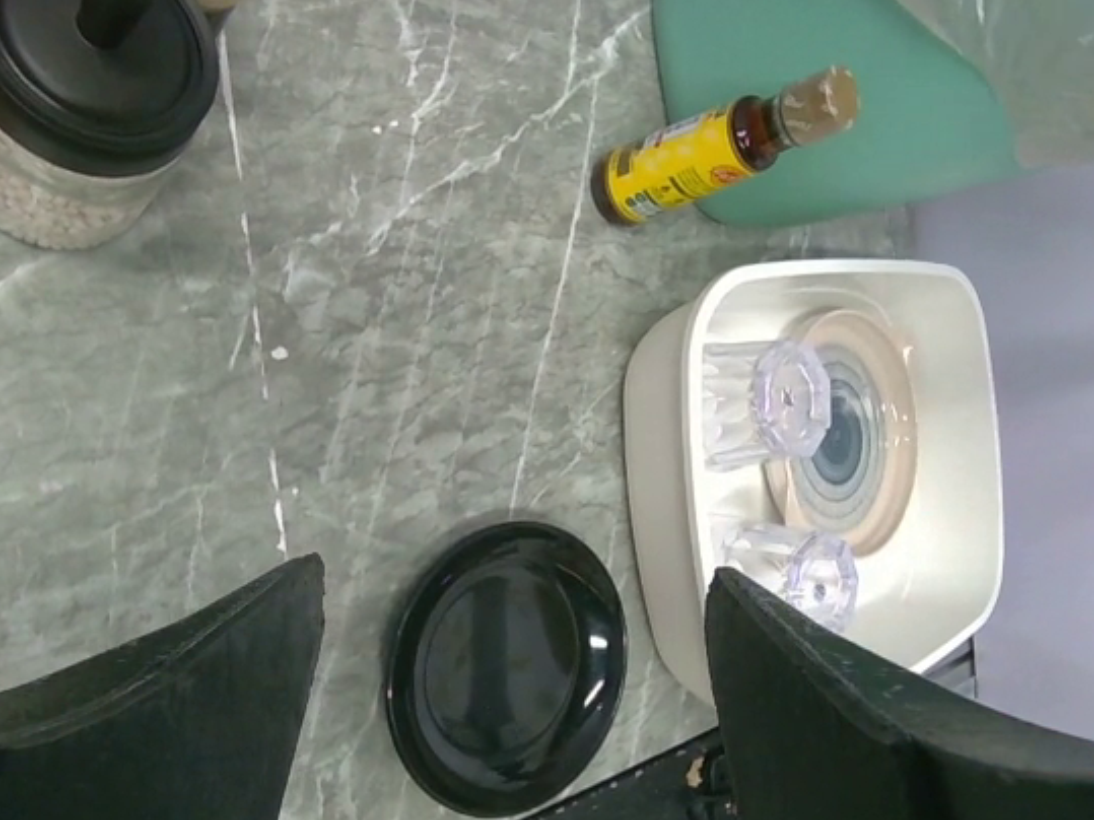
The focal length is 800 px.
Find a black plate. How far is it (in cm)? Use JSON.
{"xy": [504, 662], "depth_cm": 41.4}
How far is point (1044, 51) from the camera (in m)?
0.33
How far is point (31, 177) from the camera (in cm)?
24.1
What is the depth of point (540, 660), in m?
0.43
